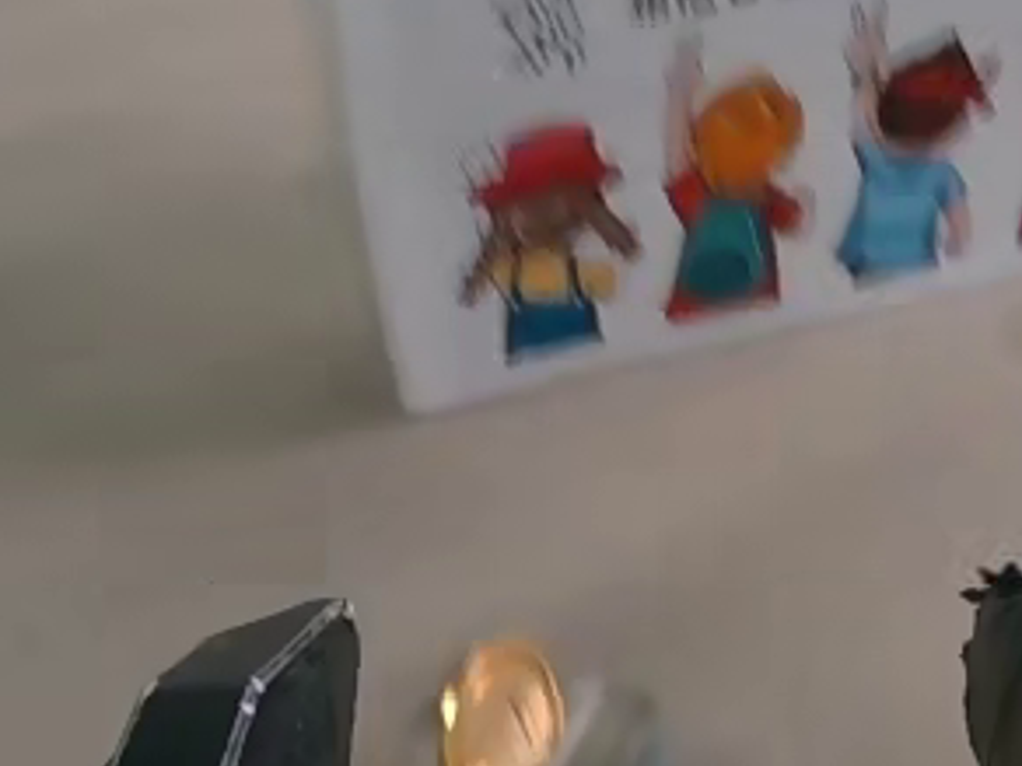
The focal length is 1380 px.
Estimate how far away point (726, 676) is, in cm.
19.8
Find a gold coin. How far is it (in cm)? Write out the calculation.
Pixel: (498, 704)
Endpoints: (442, 739), (561, 739)
Span in the image = 561 - 442 = 119 px
Physical span ≈ 1.5 cm
Distance = focal length · physical span / span in the image = 1380 · 1.5 / 119 = 17.4 cm
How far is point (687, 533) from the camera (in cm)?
22.3
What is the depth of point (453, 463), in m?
0.244
